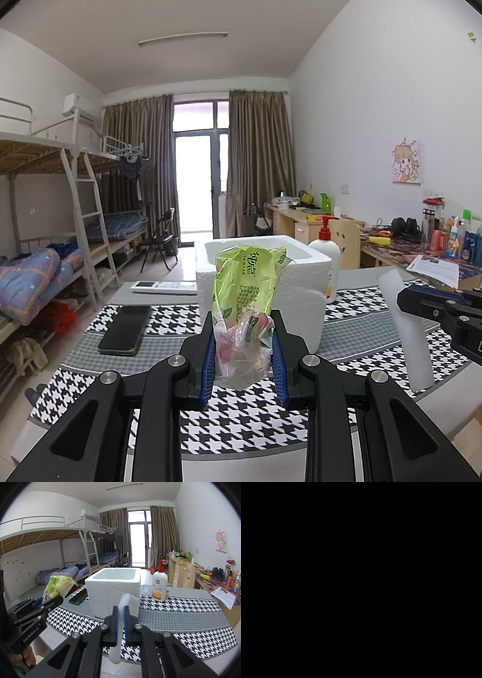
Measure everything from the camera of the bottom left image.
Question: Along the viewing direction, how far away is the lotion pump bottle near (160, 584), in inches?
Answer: 15.5 in

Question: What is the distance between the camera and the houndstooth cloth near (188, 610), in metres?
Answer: 0.335 m

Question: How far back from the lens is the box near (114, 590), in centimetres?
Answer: 26.6 cm

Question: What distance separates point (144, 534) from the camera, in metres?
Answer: 3.336 m

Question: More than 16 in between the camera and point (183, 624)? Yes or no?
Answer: No

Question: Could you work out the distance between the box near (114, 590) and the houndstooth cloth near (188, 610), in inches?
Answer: 14.0 in

